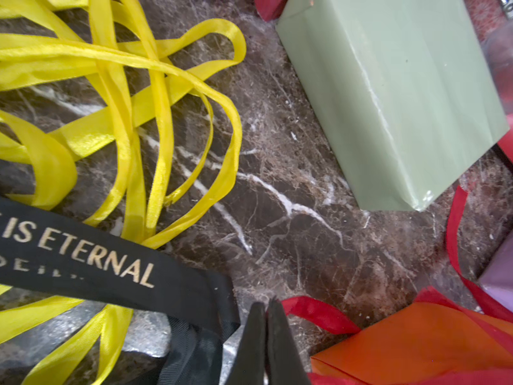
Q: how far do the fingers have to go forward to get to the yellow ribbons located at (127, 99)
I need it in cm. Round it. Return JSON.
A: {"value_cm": 8}
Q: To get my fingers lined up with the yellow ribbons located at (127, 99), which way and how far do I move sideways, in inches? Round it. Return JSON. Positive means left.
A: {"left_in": 3}
